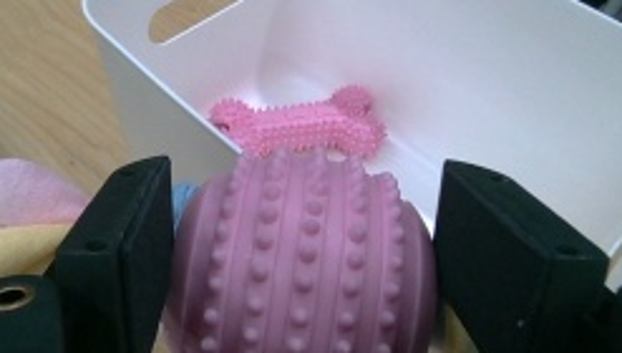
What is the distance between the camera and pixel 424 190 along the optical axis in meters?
0.37

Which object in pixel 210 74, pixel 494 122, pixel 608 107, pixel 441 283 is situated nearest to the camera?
pixel 441 283

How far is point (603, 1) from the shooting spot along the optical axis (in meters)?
1.68

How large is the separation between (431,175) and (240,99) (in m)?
0.15

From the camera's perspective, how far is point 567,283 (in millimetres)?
73

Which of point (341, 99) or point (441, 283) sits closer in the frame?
point (441, 283)

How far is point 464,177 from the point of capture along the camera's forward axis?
0.09m

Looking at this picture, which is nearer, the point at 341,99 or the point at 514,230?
the point at 514,230

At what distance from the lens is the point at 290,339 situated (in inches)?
3.45

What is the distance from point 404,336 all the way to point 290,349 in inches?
0.77

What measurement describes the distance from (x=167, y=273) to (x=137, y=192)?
0.02 metres

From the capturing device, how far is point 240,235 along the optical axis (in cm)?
9.2

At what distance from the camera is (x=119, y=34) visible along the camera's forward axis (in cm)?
28.3

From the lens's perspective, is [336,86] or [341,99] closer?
[341,99]

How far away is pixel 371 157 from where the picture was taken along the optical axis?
0.39 metres

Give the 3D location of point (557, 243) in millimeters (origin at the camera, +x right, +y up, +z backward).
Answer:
(32, -9, -75)

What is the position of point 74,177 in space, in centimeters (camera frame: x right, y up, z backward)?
(-16.2, -0.1, -36.1)

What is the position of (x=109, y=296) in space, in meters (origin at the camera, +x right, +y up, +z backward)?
(-0.026, -0.015, -0.068)

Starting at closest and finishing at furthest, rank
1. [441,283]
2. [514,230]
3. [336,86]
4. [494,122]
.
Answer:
1. [514,230]
2. [441,283]
3. [494,122]
4. [336,86]

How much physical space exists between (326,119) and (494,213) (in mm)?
289

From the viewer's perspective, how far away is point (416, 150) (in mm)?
389

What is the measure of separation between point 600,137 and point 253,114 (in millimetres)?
202

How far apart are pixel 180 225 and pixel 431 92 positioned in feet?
0.94
